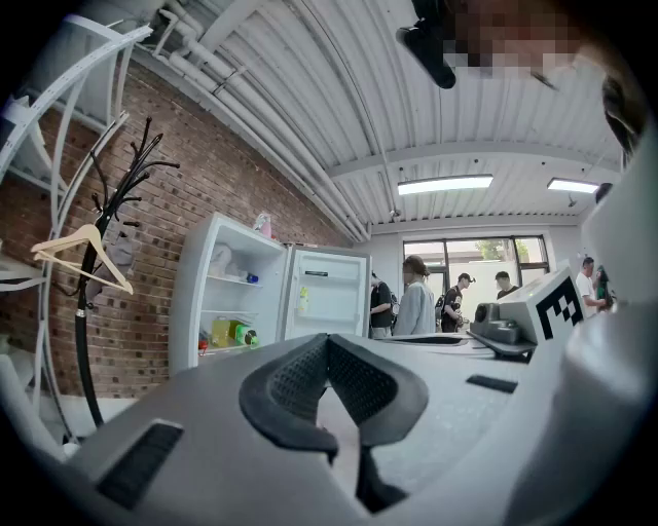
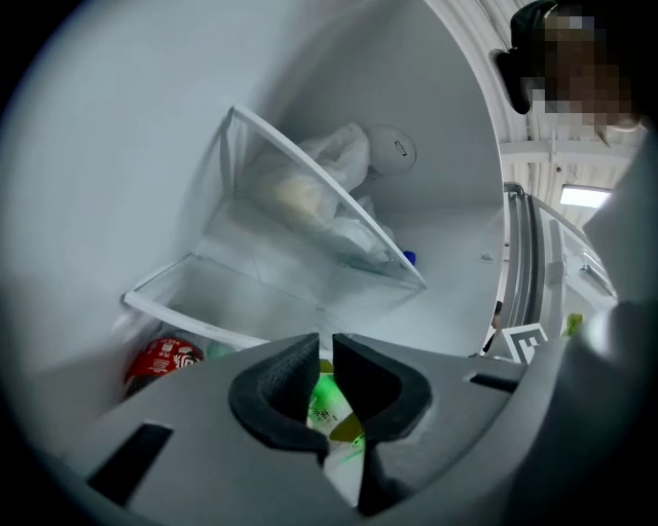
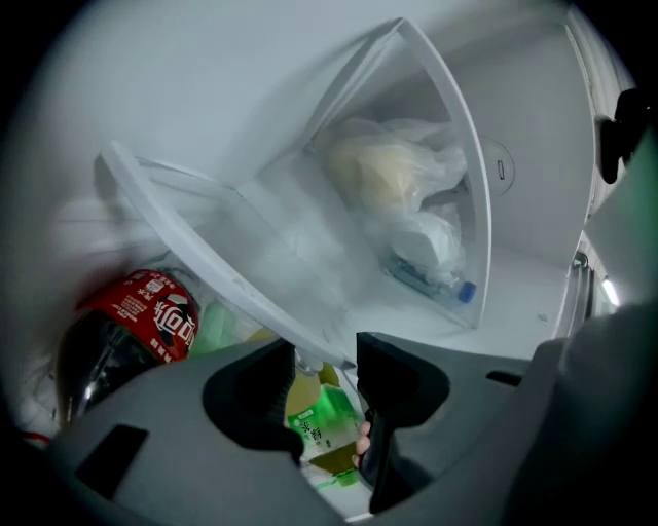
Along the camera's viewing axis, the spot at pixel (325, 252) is 0.4m out.
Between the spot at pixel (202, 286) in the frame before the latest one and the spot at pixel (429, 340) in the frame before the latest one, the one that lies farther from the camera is the spot at pixel (202, 286) in the frame before the latest one.
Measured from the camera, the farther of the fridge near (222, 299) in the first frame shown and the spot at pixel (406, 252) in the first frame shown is the spot at pixel (406, 252) in the first frame shown.
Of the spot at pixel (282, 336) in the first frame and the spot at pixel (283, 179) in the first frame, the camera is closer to the spot at pixel (282, 336) in the first frame.
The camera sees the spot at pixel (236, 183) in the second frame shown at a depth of 0.3m.
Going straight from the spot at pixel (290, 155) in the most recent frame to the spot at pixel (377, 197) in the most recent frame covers 0.2m.
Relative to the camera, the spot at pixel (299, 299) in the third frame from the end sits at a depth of 0.8m.
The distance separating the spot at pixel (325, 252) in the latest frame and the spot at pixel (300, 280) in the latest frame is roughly 0.1m.
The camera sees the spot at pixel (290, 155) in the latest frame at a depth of 0.3m.
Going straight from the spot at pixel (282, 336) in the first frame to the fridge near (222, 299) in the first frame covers 0.5m.
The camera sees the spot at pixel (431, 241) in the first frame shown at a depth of 3.0m.
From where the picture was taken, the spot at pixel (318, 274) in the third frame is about 0.4m away.
